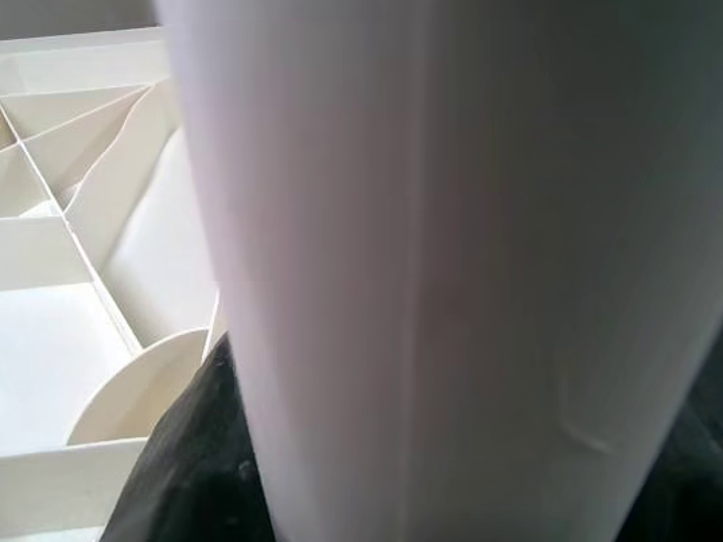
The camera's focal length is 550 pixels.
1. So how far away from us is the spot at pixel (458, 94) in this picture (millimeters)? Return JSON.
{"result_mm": 45}
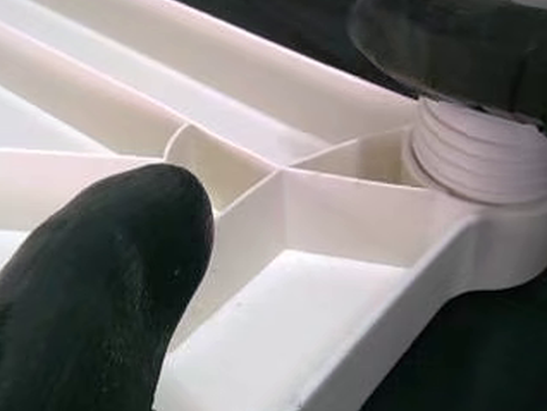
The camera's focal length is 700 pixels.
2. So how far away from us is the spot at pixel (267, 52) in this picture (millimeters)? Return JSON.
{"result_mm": 231}
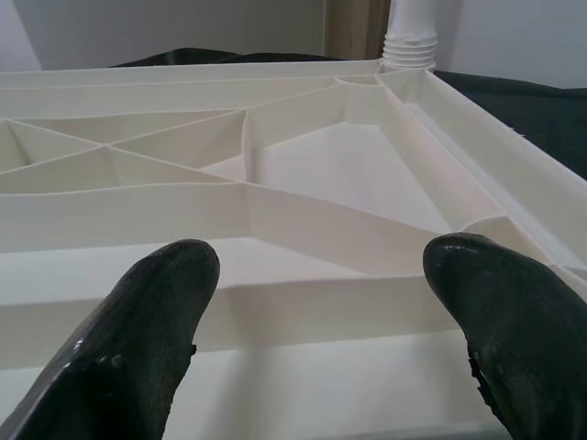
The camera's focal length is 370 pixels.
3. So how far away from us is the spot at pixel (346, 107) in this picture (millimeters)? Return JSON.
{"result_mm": 285}
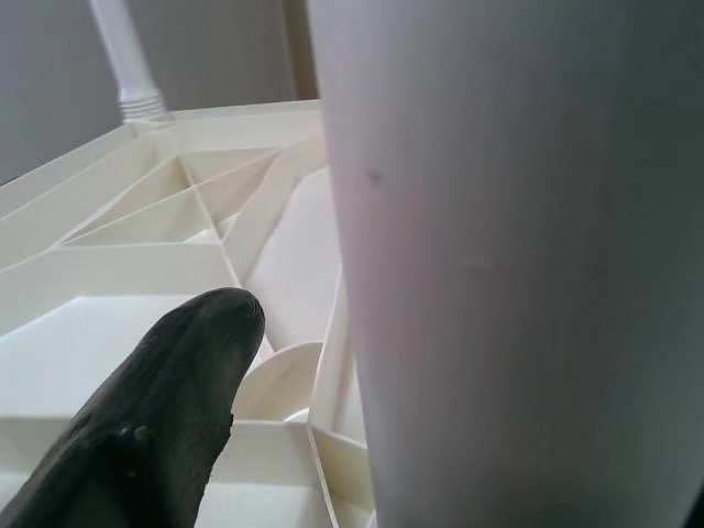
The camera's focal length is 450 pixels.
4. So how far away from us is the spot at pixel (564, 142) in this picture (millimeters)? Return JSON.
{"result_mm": 42}
